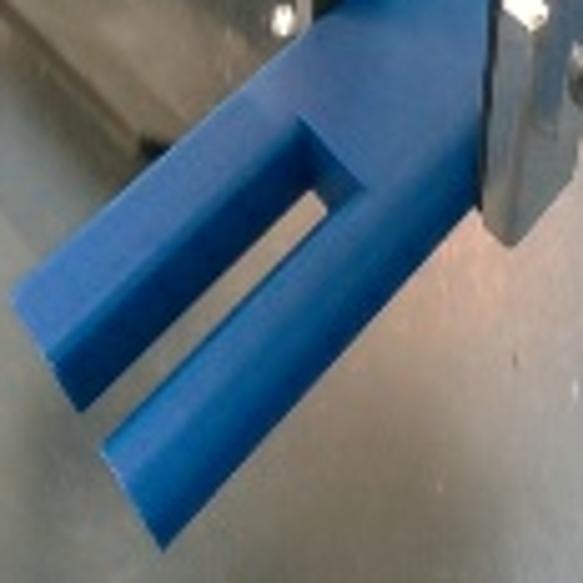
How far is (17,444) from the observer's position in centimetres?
22.9

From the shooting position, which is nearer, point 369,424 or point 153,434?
point 153,434

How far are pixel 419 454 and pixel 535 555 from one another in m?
0.036

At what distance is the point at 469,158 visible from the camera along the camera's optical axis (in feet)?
0.424

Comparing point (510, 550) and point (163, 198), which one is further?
point (510, 550)

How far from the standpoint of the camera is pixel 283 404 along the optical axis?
12.1cm

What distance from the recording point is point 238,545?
0.673 ft

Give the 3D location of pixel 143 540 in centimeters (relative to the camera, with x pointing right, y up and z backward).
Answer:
(-3.7, -4.8, -21.0)

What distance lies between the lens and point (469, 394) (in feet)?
0.705

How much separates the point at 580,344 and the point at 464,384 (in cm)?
3.5

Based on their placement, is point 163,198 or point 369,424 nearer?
point 163,198

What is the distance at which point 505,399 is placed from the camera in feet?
0.696

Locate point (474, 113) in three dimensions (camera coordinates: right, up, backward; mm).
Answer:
(31, 23, -131)

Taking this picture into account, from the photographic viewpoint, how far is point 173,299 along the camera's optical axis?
13.4 centimetres

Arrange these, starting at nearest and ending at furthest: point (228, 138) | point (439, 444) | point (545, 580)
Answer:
point (228, 138), point (545, 580), point (439, 444)

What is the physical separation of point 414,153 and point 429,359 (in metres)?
0.100

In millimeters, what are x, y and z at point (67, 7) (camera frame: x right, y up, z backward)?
(-84, 81, -306)

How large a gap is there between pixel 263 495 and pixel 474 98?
0.109 metres

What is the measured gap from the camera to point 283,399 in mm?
121

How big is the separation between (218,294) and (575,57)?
5.99 inches

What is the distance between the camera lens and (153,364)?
0.235m

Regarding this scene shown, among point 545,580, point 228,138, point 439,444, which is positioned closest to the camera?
point 228,138

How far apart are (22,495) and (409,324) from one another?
0.111m
